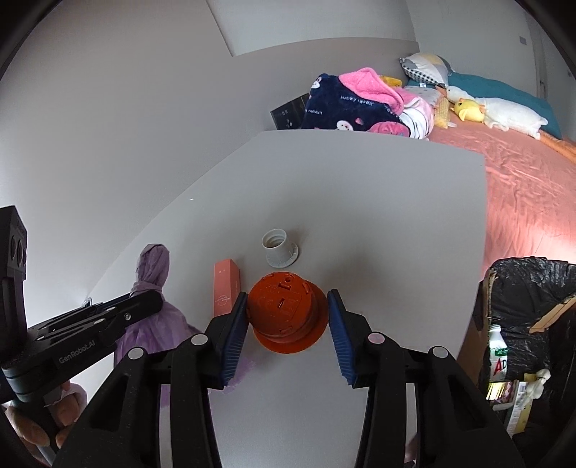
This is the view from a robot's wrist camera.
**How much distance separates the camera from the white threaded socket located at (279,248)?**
19.4 cm.

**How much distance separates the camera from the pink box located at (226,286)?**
19.2 cm.

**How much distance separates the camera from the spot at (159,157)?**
36.0 cm.

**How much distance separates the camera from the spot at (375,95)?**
43.3 cm.

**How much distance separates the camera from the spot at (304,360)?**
14.7 cm.

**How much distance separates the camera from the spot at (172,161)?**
38.5 cm.

